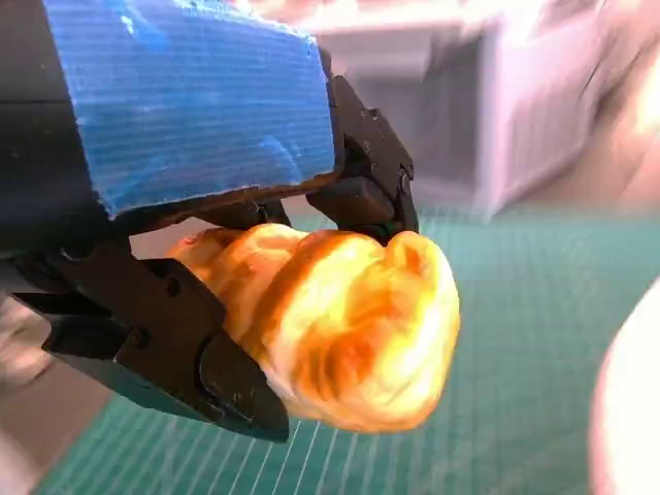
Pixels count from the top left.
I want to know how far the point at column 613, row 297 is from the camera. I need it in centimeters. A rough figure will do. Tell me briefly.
23 centimeters from the camera.
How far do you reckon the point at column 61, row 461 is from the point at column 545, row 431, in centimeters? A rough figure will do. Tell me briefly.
Close to 24 centimeters.
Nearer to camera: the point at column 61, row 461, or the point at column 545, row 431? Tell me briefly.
the point at column 545, row 431
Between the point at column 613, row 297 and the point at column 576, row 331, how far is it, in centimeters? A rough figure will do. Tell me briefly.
Roughly 4 centimeters in a straight line.
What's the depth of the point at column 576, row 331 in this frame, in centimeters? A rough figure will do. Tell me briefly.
Close to 22 centimeters.
